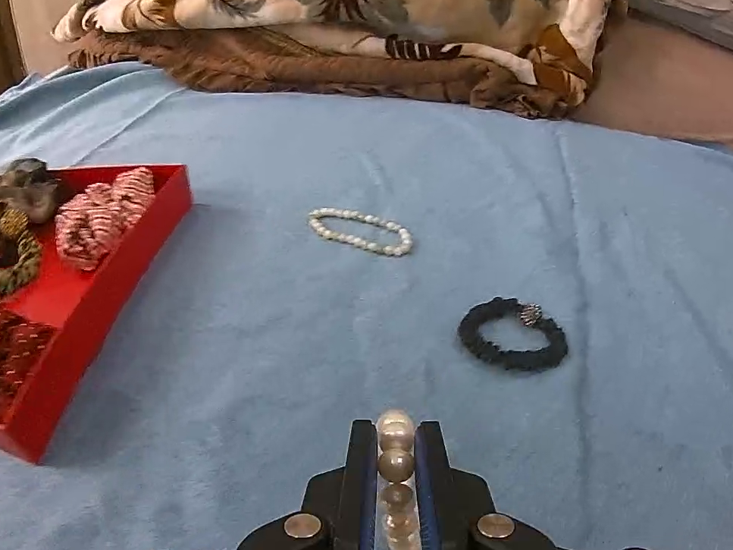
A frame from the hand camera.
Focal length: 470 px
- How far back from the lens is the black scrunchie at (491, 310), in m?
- Approx. 0.267 m.
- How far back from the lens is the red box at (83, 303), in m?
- Approx. 0.216 m.
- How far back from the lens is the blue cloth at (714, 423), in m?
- Approx. 0.206 m.
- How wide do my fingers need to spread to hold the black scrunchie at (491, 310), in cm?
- Approx. 6.2 cm.
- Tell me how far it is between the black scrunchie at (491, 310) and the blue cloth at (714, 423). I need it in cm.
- Approx. 14.8 cm.
